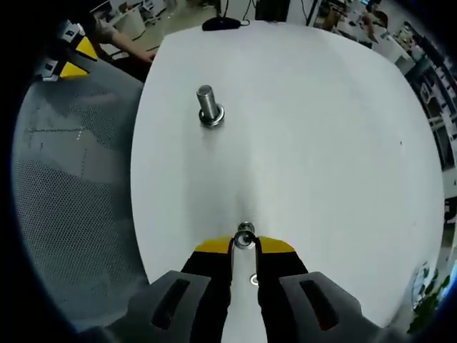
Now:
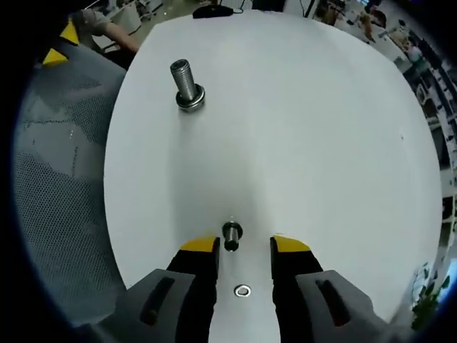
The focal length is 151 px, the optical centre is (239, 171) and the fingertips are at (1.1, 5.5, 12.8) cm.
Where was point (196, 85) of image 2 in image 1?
[216, 106]
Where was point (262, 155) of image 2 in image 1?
[271, 166]
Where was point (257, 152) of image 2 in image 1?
[267, 163]
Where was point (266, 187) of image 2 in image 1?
[273, 193]
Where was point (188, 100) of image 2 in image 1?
[210, 118]
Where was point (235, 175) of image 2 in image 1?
[248, 183]
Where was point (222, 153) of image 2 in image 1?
[239, 164]
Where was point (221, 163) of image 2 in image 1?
[237, 173]
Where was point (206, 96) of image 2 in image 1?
[226, 115]
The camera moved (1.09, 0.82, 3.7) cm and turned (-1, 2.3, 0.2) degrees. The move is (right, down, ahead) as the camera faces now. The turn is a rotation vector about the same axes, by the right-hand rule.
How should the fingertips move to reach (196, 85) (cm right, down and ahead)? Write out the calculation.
Match in image 1: (216, 106)
Lens distortion: too large to triangulate
Depth ≈ 16.2 cm
Right of the camera ≈ -5.5 cm
Down from the camera ≈ -10.8 cm
From the fingertips = (right, down, depth) − fingertips = (-5.5, -10.8, 16.2) − (1.1, 5.5, 12.8) = (-6.6, -16.3, 3.4) cm
Is that point where the fingertips would close? no
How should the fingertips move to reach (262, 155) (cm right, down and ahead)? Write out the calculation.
Match in image 1: (271, 166)
Lens distortion: small
Without the rotation = (271, 166) rotated by (1, -2.3, -0.2) degrees = (265, 163)
Parallax in y = 163 − 155 = 8 px, too small to triangulate
Depth ≈ 16.8 cm
Right of the camera = (x − centre x) × depth / focal length = (262 − 239) × 16.8 / 151 = 2.6 cm
Down from the camera = (y − centre y) × depth / focal length = (155 − 171) × 16.8 / 151 = -1.8 cm
From the fingertips = (right, down, depth) − fingertips = (2.6, -1.8, 16.8) − (1.1, 5.5, 12.8) = (1.5, -7.3, 4.0) cm
Is that point where the fingertips would close? no
